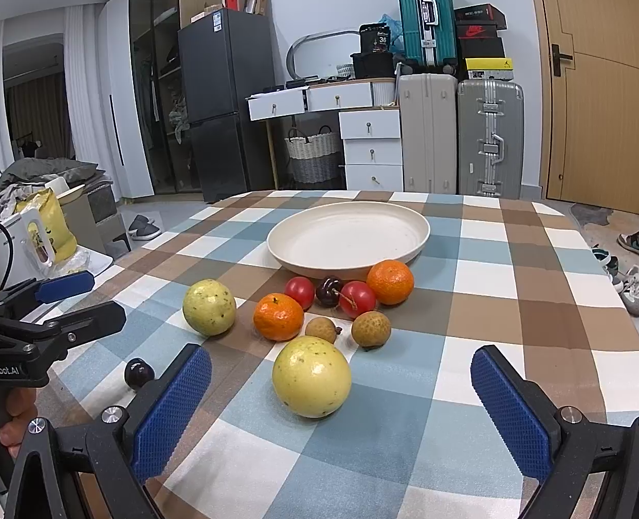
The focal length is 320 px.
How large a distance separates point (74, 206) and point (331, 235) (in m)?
1.358

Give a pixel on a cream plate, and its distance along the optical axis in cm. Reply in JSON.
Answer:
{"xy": [348, 234], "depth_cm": 45.6}

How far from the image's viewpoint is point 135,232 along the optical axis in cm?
213.2

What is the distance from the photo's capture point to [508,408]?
0.073 meters

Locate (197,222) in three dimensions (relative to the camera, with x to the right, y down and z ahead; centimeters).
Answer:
(-25.3, -7.7, 61.8)

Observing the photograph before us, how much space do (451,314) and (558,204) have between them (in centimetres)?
212.7

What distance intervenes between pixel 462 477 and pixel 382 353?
0.124 m

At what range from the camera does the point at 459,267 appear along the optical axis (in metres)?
0.343

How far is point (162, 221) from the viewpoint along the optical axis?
237.8 cm

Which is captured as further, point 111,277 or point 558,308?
point 111,277

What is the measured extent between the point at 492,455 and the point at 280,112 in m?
2.129

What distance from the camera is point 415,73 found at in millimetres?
1528

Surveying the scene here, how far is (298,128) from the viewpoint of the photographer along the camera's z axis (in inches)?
84.07

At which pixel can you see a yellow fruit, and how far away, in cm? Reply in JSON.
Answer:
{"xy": [311, 375], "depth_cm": 17.9}

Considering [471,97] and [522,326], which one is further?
[471,97]

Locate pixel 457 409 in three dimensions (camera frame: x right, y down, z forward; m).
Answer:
(0.093, 0.104, 0.184)

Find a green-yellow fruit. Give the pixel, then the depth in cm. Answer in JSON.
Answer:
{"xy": [209, 307], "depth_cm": 26.9}

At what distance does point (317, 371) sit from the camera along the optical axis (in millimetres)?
181

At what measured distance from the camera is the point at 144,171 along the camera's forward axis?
9.636ft

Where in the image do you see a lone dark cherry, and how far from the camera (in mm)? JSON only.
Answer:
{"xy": [139, 374], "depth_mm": 221}
